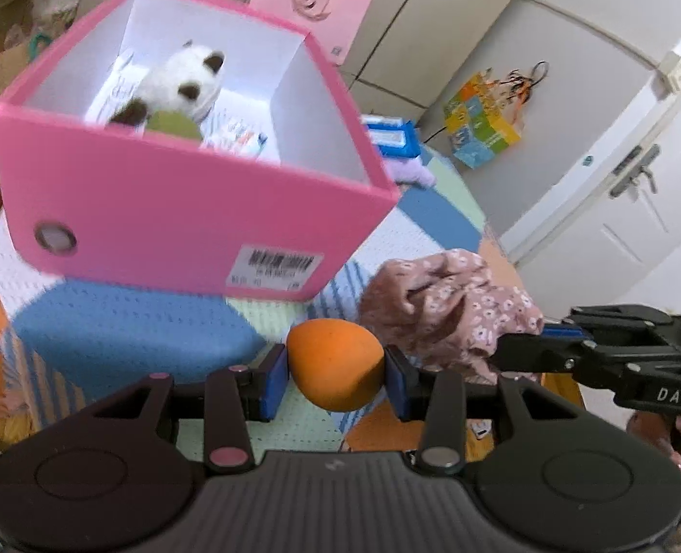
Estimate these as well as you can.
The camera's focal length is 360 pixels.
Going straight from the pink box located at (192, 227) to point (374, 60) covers 118.5 centimeters.
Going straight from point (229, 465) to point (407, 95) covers 141.5 centimeters.
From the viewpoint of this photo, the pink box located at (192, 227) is 16.5 centimeters away.
